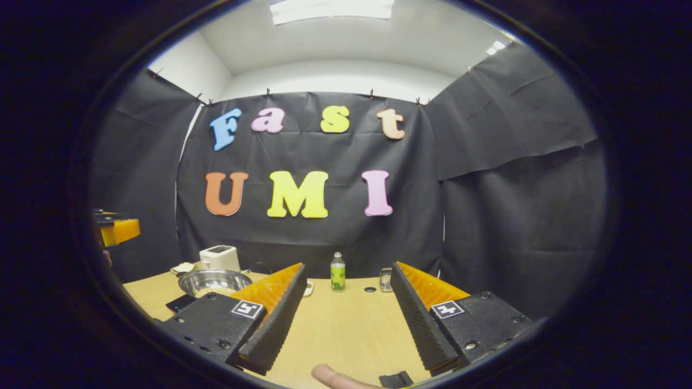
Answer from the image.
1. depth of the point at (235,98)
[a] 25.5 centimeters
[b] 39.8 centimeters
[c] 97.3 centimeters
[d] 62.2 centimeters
c
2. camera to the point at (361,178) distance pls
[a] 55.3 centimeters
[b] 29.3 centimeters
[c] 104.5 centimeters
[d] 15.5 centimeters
c
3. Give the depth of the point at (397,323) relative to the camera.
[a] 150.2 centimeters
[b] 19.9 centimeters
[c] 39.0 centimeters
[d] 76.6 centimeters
c
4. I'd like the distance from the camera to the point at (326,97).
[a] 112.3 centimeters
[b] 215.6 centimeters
a
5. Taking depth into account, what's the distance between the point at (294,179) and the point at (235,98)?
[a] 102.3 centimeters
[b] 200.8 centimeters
a
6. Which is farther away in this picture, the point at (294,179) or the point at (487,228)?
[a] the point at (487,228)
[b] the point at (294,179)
b
